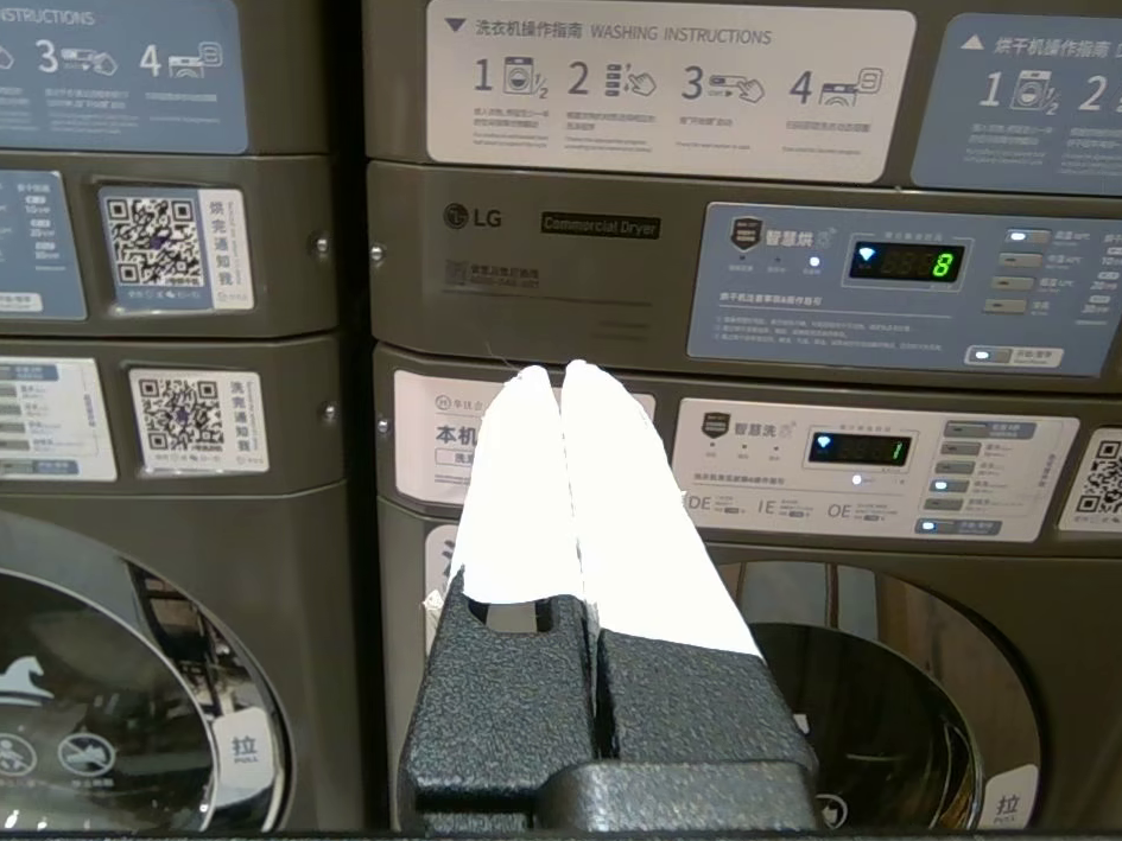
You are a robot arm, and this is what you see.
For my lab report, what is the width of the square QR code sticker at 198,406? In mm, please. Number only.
97
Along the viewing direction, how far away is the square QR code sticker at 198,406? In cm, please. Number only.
60
